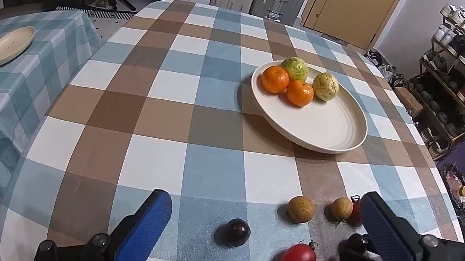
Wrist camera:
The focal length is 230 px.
Cropping slivers off the image's upper edge, which object is lost sooner, the brown fruit @ column 300, row 208 or the tomato @ column 298, row 259? The brown fruit.
To push the plate @ column 335, row 125 off the nearer of the photo's left and right edges, which side of it do I poke, left or right? Left.
